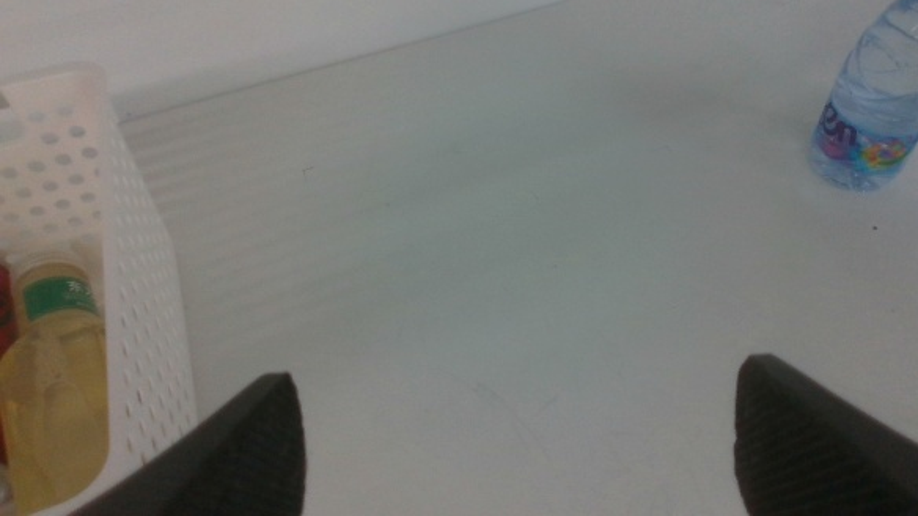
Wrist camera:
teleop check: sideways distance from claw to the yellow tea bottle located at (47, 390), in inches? 8.9 inches to the left
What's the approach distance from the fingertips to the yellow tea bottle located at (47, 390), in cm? 20.0 centimetres
